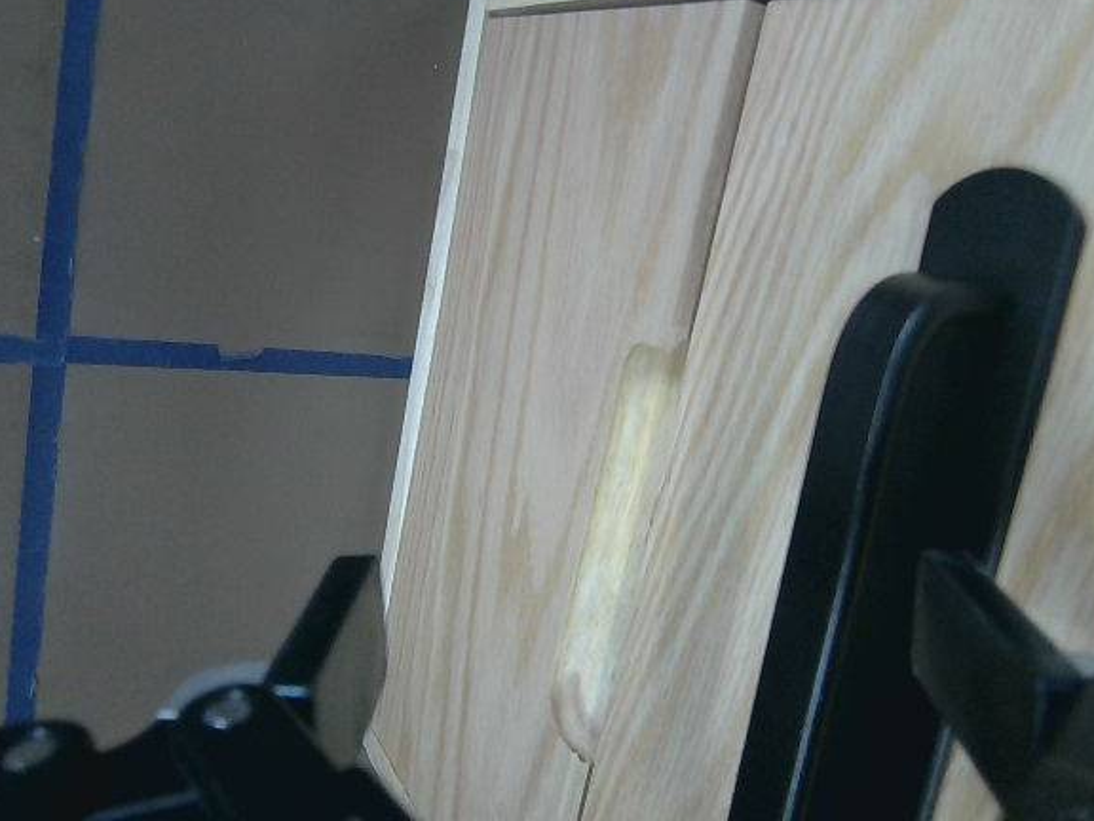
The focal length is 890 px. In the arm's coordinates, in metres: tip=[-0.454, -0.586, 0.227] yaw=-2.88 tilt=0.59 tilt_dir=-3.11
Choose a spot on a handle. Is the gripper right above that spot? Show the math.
Handle: pixel (944, 350)
Where the gripper would land: (302, 305)
Error right in the picture ≈ 0.045 m
Error up in the picture ≈ 0.041 m, after correcting for the viewing angle (in raw pixels, the point is below the landing spot)
Picture right, in the arm's axes = (cos(yaw), sin(yaw)) = (cos(-2.88), sin(-2.88)) = (-0.966, -0.259)
Picture up, in the arm's axes = (-sin(yaw), cos(yaw)) = (0.259, -0.966)
Move = error right * picture right + error up * picture up = 0.045 * (-0.966, -0.259) + 0.041 * (0.259, -0.966) = (-0.033, -0.051) m
New position = tip + move = (-0.454, -0.586) + (-0.033, -0.051) = (-0.487, -0.637) m
Length of the move = sqrt((-0.033)^2 + (-0.051)^2) = 0.061 m
Lined up (within 0.02 m)? 0.061 >= 0.02, so no
